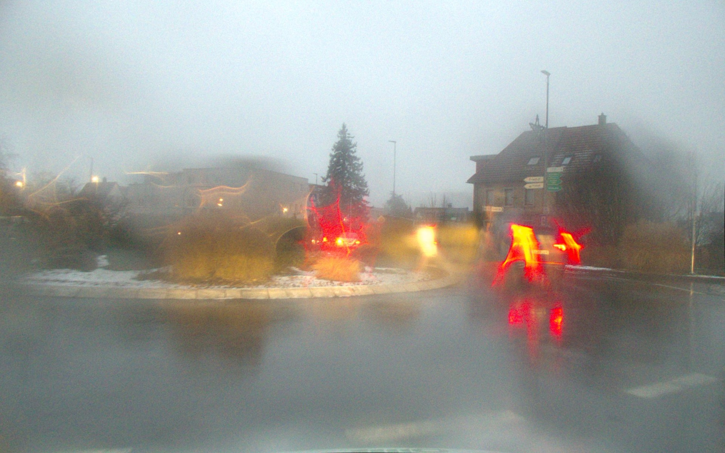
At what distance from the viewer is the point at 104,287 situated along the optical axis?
10.8 m

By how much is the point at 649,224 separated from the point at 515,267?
1118 cm

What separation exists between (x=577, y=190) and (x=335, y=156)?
4957cm

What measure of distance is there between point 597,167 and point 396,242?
19289 mm

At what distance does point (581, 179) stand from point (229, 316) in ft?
84.9

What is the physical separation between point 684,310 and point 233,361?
19.7 meters

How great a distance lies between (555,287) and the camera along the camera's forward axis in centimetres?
1750

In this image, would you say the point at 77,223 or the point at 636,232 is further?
the point at 636,232

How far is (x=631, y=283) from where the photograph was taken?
25.4 meters

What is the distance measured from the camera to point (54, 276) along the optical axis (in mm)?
12212

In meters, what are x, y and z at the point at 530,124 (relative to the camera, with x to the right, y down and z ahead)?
(7.26, -4.19, 27.30)

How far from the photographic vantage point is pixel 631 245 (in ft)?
83.0

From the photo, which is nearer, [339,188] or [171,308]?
[171,308]

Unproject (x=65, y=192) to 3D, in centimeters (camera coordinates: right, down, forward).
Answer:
(-677, -65, 1360)

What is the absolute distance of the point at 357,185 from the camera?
261ft

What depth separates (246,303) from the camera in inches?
464

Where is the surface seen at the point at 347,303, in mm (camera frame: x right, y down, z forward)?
(-413, 1563, 12387)

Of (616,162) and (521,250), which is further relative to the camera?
(616,162)

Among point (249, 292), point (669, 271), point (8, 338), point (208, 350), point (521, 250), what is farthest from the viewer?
point (669, 271)

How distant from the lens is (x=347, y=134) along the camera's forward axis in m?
79.3

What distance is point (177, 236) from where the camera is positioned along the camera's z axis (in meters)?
12.2

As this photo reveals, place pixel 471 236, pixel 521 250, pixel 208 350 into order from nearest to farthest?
pixel 208 350 < pixel 521 250 < pixel 471 236

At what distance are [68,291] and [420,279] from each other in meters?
7.52
